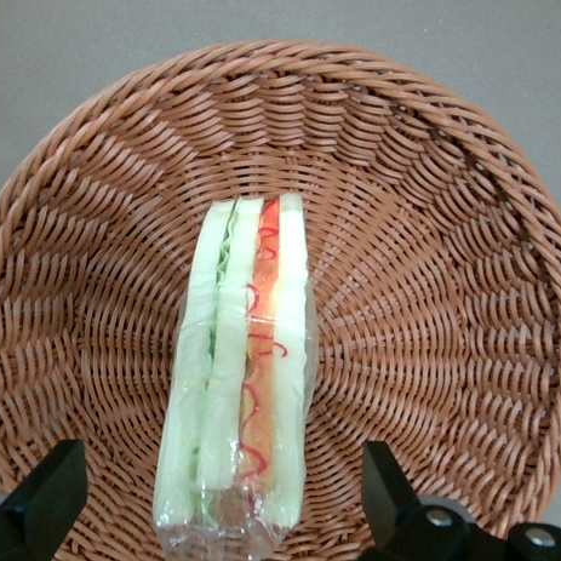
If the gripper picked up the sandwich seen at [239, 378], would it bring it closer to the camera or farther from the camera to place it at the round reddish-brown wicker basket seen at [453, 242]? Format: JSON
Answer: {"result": "farther"}
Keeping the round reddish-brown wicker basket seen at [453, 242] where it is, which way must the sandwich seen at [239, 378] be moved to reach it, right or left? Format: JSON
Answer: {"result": "right"}
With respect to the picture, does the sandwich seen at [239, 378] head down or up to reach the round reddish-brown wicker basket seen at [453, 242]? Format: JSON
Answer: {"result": "up"}
